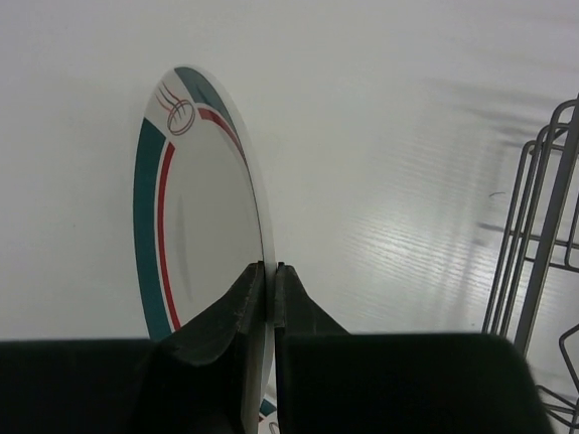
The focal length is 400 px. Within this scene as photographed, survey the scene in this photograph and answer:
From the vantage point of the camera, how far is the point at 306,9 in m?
0.29

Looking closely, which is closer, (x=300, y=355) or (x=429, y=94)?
(x=300, y=355)

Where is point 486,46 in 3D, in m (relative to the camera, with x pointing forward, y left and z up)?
(0.282, -0.141, 0.122)

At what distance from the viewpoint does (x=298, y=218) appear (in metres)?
0.29

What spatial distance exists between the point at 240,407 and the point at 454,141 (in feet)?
0.87

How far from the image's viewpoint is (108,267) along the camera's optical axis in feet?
0.99

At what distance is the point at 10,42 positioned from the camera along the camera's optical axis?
30.9cm

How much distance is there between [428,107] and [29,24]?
0.31 metres

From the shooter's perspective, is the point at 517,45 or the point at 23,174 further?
the point at 23,174

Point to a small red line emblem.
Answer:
[177, 115]

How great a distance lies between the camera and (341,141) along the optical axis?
0.948ft

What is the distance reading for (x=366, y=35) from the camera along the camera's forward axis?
0.29 meters

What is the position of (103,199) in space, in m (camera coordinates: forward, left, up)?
(0.303, 0.144, 0.013)

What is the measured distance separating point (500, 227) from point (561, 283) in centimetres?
5.9

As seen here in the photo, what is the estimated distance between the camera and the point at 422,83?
0.28 m

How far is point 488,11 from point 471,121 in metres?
0.08

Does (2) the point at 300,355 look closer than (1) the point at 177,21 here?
Yes

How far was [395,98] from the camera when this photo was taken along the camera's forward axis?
0.29m
